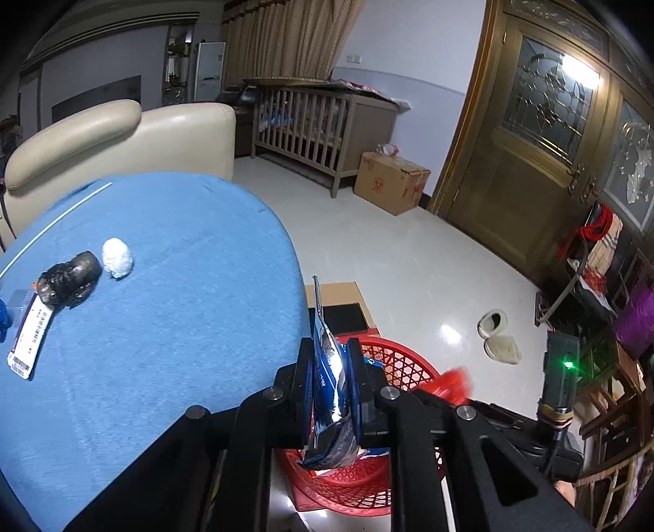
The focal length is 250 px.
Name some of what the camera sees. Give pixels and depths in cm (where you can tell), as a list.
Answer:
- white paper ball (117, 259): 25.2 cm
- cream sofa (123, 135)
- crumpled black bag (72, 280)
- cardboard box (390, 182): 172.4 cm
- red mesh basket (403, 362)
- blue-covered table (176, 311): 25.7 cm

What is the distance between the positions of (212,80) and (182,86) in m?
0.551

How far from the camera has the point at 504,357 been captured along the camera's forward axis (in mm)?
998

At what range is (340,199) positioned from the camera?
188.5 cm

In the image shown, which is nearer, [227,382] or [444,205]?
[227,382]

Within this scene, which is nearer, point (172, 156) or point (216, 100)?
point (172, 156)

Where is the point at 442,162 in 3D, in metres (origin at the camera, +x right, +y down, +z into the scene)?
(0.958, -0.979, 1.751)

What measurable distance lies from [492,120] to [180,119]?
6.603 ft

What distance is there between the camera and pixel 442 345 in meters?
1.032

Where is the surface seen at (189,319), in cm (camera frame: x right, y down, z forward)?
(-15.6, 4.4, 25.3)

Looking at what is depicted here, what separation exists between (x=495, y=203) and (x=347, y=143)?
126.2 centimetres

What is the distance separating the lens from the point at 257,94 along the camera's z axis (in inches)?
73.97

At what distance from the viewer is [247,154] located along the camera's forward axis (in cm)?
236.3

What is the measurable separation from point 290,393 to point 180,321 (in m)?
0.229

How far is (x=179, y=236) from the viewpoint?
355 millimetres

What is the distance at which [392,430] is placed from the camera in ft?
0.213

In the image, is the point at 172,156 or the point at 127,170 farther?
the point at 172,156

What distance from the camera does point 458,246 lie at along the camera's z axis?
1.711 meters
